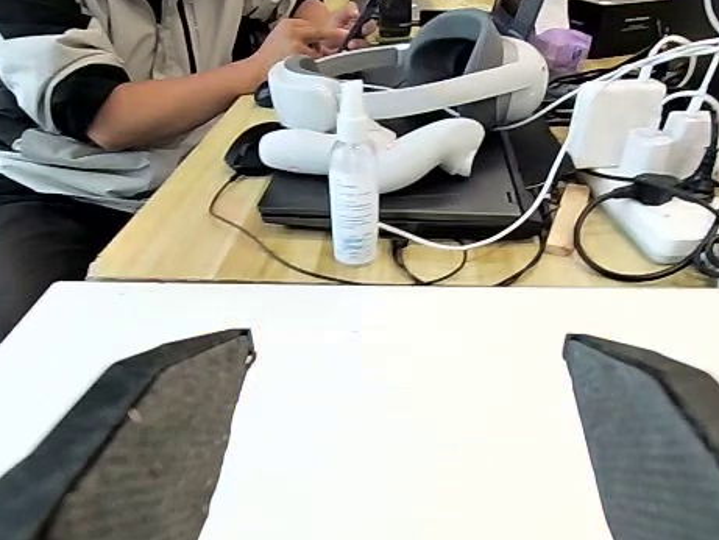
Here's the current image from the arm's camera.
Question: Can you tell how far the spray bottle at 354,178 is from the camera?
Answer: roughly 36.1cm

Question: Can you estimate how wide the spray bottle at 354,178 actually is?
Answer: roughly 3.8cm

